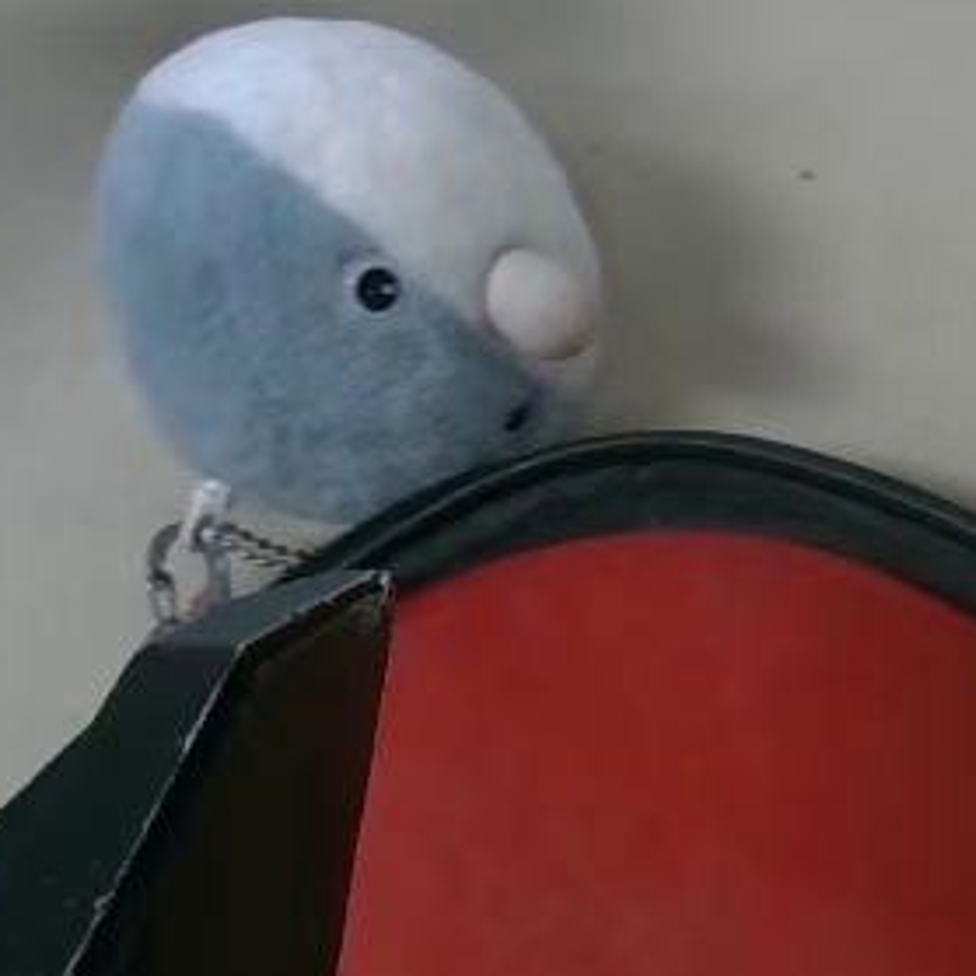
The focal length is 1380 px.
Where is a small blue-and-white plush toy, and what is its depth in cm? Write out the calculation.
Position in the image: (341, 232)
Opposite edges: (248, 26), (434, 479)
Apparent size = √((434 − 248)² + (479 − 26)²) = 490 px
Real size ≈ 6.7 cm
Distance = focal length × real size ÷ apparent size = 1380 × 6.7 ÷ 490 = 18.9 cm
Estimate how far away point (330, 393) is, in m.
0.187
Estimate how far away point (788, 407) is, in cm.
21.5
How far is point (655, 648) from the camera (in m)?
0.188
